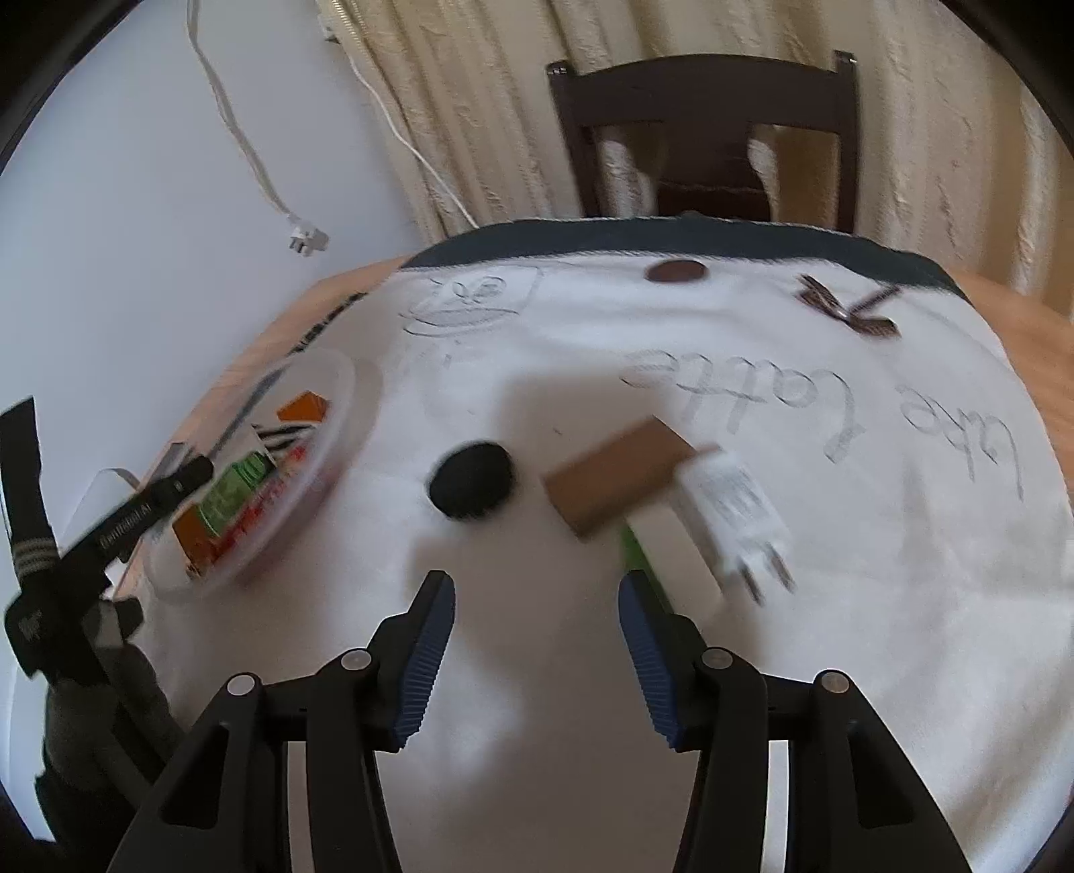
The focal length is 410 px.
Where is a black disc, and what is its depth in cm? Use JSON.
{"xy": [469, 481], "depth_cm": 18.5}
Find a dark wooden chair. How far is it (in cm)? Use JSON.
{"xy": [705, 135], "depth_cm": 34.6}
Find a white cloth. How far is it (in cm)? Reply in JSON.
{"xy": [872, 571], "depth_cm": 11.6}
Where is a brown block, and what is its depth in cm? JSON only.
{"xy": [618, 470], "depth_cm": 16.4}
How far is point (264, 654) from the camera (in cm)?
16.1
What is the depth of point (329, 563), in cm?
18.8
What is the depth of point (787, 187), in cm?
38.2
